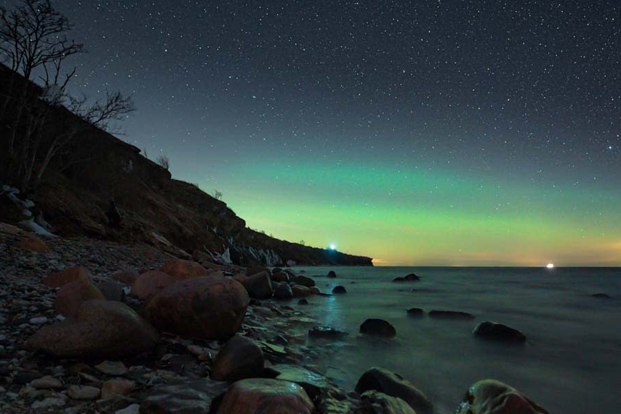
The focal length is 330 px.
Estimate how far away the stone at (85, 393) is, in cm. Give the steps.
Edge pixels: (66, 392), (100, 393)
Real size ≈ 24.4 cm
Size in pixels = √((100 - 66)² + (393 - 392)²) = 34 px
Depth = focal length × real size / size in pixels = 330 × 24.4 / 34 = 236.8 cm
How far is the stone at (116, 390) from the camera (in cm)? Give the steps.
Edge pixels: (100, 392), (136, 384)
Real size ≈ 28.1 cm
Size in pixels = √((136 - 100)² + (392 - 384)²) = 37 px
Depth = focal length × real size / size in pixels = 330 × 28.1 / 37 = 250.6 cm
